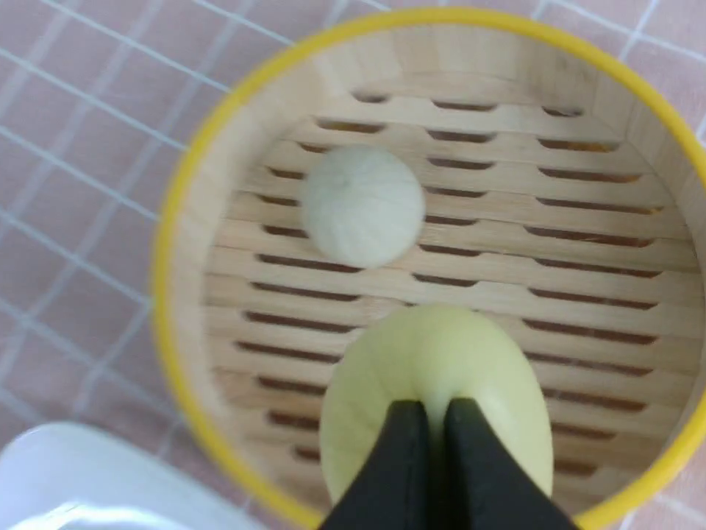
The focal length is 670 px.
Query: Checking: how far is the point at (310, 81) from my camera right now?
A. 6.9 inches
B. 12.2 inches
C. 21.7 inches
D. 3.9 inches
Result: B.
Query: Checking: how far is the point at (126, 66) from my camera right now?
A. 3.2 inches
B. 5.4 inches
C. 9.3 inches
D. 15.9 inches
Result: D.
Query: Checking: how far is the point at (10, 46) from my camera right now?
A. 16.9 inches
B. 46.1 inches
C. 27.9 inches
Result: A.
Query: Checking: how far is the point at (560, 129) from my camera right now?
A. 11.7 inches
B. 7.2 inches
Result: A.
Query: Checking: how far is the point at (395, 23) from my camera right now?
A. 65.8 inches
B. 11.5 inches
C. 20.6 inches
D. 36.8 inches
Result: B.
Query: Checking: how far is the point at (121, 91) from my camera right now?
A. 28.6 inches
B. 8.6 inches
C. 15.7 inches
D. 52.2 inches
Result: C.
